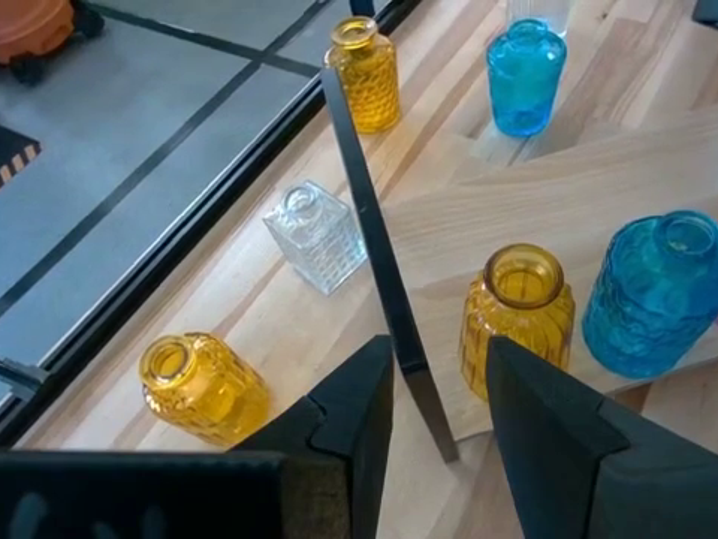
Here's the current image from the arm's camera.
**Does the small amber vase at (521, 304) need to move down or up in the image so that it reaches the yellow vase at (361, 54)?**
Up.

**in terms of distance from the camera, is the teal-blue vase at (666, 283) farther or closer than the yellow vase at (361, 54)?**
Closer.

**For the yellow vase at (361, 54) to end up at the small amber vase at (521, 304), does it shift right or left?**
Right.

